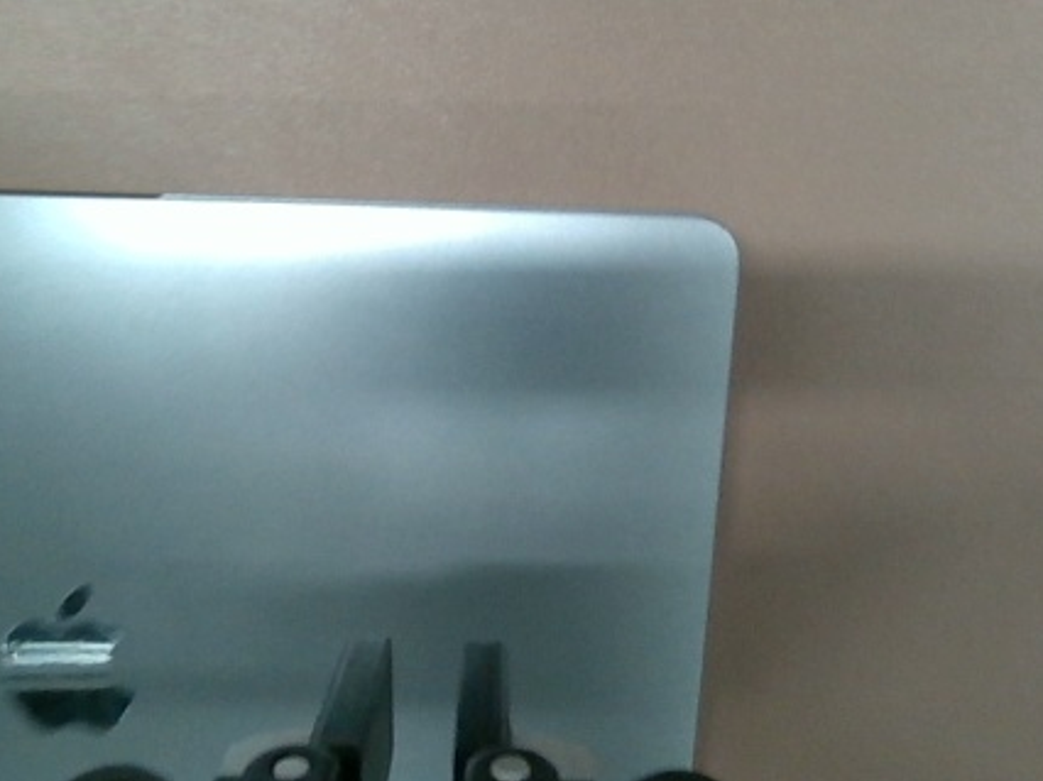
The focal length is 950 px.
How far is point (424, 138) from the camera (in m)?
0.212
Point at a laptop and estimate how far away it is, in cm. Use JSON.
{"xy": [72, 471], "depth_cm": 21.7}
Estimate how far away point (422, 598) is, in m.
0.224
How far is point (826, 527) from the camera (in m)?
0.230
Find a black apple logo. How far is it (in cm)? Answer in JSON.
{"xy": [55, 662], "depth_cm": 22.6}
